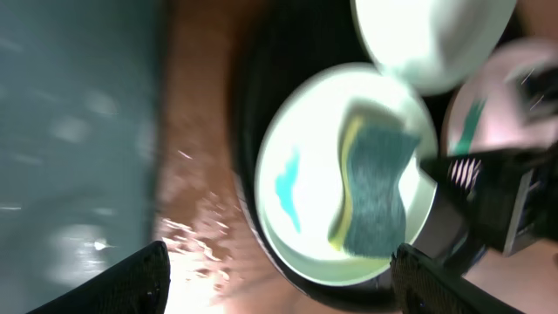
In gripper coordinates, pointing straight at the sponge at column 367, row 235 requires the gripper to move down.
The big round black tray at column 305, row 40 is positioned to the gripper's right.
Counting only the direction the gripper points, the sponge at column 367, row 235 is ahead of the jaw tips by 12.5 centimeters.
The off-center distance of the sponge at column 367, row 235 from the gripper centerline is 7.7 centimeters to the right.
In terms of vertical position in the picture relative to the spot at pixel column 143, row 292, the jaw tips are further up.
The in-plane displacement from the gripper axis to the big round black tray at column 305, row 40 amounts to 1.9 centimeters to the right and 5.7 centimeters up.
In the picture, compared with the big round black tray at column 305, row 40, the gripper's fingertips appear lower.
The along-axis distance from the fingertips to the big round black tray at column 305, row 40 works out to 16.8 centimeters.
